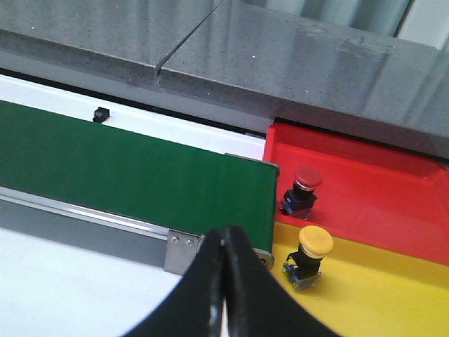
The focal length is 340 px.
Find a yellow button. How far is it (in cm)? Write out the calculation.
Pixel: (316, 239)
Opposite edges: (307, 226), (324, 255)
Size in the image = sqrt((324 - 307)**2 + (255 - 226)**2) = 34 px
Actual size ~ 3.5 cm
Distance from the camera = focal length * actual size / size in the image = 340 * 3.5 / 34 = 35.0 cm
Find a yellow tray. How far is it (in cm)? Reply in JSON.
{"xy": [372, 291], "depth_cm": 42.1}
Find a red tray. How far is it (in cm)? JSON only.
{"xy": [384, 196], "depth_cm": 57.2}
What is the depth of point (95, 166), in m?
0.416
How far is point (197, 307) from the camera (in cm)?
7.0
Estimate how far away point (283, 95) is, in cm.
59.8
